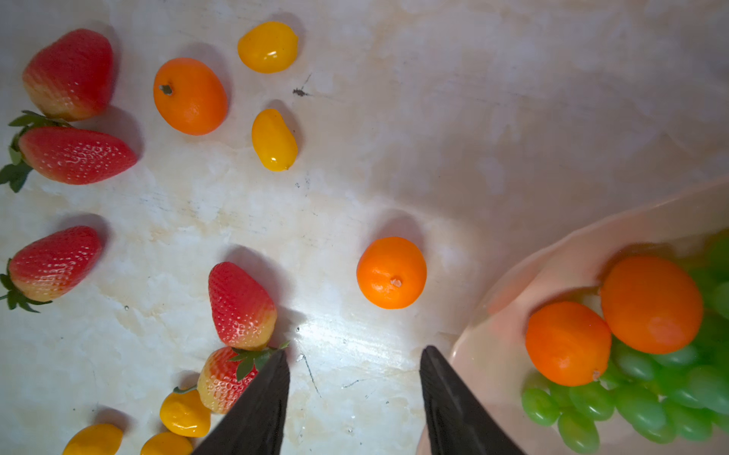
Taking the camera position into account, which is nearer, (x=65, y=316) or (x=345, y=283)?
(x=345, y=283)

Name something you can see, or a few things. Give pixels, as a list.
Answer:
- peach-pink fruit bowl (513, 283)

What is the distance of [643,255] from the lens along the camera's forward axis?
145 millimetres

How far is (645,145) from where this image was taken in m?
0.162

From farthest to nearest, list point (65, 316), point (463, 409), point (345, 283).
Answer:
point (65, 316), point (345, 283), point (463, 409)

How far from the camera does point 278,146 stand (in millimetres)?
163

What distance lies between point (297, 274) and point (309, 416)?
105mm

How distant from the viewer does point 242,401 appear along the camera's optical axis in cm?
6.8

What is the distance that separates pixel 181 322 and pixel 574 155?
0.304 meters

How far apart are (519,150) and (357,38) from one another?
12.9 cm

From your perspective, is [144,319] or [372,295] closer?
[372,295]

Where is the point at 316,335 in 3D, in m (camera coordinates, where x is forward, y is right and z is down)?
(0.191, -0.030, 0.081)

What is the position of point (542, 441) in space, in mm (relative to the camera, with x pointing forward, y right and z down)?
(182, 133, 147)

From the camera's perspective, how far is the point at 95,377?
0.692 feet

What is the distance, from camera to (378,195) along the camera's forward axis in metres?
0.179

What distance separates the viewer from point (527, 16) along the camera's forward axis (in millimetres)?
162

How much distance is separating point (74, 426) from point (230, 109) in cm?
28.5

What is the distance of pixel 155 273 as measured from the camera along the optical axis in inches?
7.80
